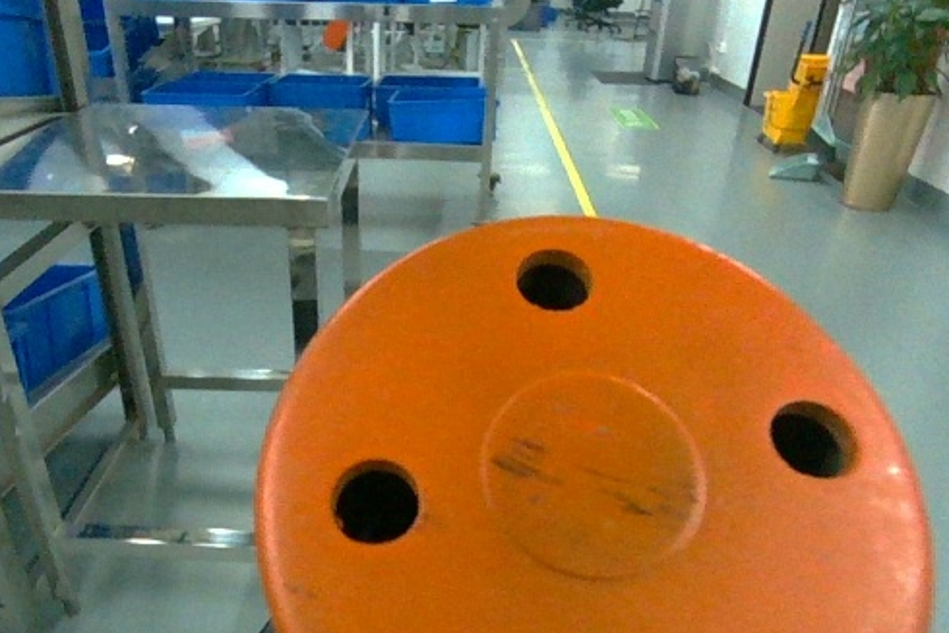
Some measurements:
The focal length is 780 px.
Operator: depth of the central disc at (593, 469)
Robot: Roughly 7.9 cm from the viewpoint.
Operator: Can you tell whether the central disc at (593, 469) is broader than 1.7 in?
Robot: No
